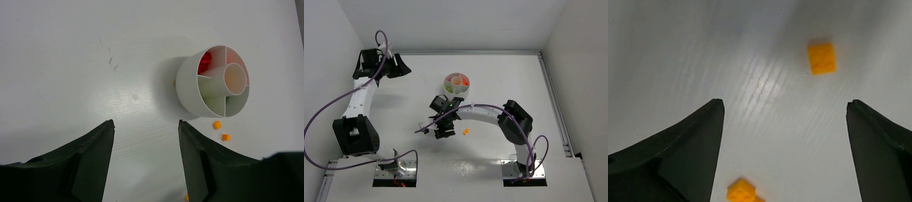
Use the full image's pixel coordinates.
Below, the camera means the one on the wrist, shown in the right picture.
[INFO] fingertip plane to the orange brick at column 822, row 58: 44 mm.
[INFO] the orange brick at column 822, row 58 horizontal side vs hand: Right.
